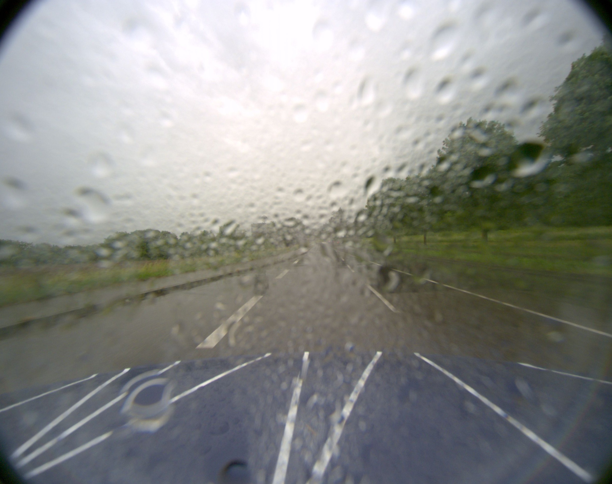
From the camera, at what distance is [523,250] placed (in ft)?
54.6

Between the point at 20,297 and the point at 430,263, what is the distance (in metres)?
20.3

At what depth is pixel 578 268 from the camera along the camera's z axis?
8.19 meters

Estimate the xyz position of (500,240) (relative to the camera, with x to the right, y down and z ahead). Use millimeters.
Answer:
(26137, -551, 29058)

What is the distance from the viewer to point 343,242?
42494 millimetres

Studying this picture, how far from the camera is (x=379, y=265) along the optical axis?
42.8 feet

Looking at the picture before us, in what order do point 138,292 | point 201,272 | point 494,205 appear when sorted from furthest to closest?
1. point 494,205
2. point 201,272
3. point 138,292

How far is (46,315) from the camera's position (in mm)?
5394

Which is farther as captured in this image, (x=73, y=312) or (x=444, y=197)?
(x=444, y=197)

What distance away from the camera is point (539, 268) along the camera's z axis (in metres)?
9.09

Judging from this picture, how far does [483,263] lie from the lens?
38.1 ft

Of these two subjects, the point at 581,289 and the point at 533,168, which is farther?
the point at 533,168

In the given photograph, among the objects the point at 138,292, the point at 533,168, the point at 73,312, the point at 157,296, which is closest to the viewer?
the point at 73,312

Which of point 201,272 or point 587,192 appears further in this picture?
point 587,192

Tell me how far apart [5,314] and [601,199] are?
256 feet

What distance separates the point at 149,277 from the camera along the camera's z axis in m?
9.48

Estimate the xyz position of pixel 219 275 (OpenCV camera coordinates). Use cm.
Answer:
(-431, 153, 1054)

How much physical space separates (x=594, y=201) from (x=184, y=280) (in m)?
73.3

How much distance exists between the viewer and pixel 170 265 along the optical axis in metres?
11.8

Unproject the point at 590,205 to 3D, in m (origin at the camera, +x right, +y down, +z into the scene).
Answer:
(58.57, -8.09, 44.41)

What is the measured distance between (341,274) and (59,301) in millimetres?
10083

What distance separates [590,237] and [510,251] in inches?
650

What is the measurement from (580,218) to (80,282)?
79.5 metres
